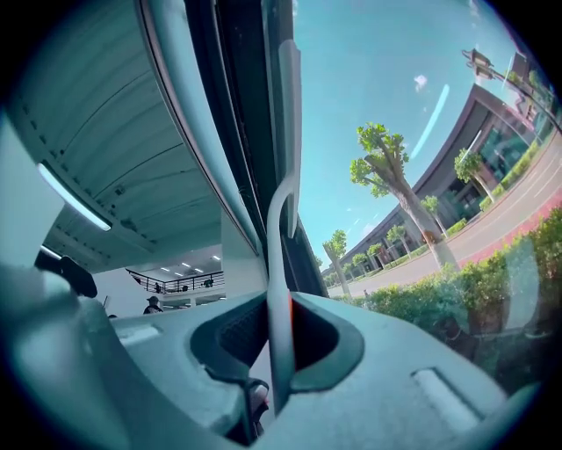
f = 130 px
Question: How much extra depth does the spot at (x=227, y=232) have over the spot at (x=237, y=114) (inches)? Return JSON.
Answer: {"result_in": 24}

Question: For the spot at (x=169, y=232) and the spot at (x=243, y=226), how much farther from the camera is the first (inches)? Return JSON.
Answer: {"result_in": 52}

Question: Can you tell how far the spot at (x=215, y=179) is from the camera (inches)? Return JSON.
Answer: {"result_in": 10}

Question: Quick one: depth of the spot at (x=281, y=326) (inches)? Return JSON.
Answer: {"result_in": 3}

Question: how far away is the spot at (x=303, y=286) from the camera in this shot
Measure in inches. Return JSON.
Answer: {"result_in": 22}

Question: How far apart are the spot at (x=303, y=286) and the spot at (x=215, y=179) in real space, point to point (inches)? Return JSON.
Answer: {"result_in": 21}

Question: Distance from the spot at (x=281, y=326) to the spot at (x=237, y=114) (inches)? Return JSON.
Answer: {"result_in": 11}

